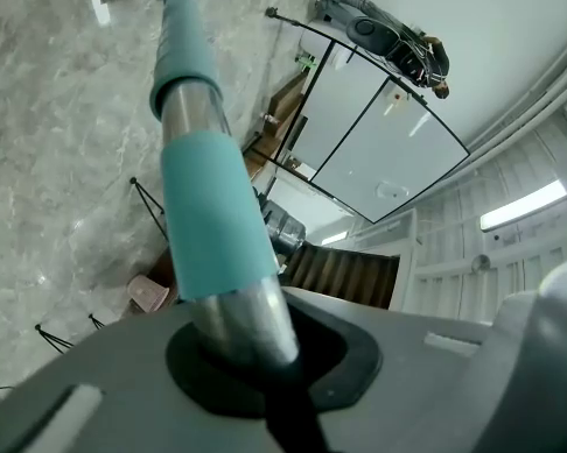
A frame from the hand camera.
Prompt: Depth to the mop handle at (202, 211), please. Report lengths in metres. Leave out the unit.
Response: 0.066

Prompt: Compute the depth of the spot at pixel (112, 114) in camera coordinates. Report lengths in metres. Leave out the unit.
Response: 0.340

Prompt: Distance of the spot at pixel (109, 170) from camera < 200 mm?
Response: no

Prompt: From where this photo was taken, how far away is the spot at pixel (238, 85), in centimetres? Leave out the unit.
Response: 92.0

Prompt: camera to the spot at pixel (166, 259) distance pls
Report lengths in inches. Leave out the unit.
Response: 52.4

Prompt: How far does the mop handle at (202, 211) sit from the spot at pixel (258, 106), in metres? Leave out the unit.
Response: 1.826

